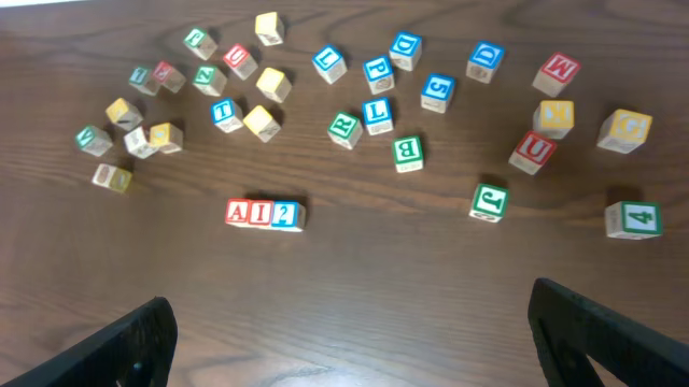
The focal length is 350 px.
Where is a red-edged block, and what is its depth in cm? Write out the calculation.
Position in the image: (561, 68)
Endpoints: (548, 59), (574, 75)
Size in the image = √((574 - 548)² + (75 - 59)²) = 31 px
Real size ≈ 3.1 cm
Distance from the camera = focal length × real size / size in the image = 350 × 3.1 / 31 = 35.0 cm
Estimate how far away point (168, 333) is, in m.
0.09
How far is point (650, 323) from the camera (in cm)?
32.1
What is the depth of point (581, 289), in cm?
34.1
